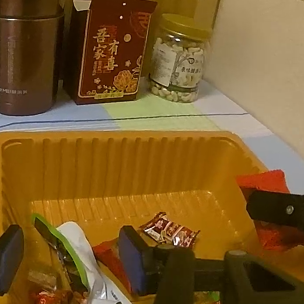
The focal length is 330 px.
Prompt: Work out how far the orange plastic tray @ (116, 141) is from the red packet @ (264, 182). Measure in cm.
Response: 15.0 centimetres

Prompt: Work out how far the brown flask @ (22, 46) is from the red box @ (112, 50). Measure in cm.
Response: 13.3 centimetres

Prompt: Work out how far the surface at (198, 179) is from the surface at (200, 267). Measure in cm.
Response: 27.5 centimetres

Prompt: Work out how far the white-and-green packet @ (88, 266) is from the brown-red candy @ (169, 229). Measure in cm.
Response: 9.3 centimetres

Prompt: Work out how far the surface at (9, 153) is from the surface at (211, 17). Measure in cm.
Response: 53.3 centimetres

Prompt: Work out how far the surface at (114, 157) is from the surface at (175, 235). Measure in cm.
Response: 9.5 centimetres

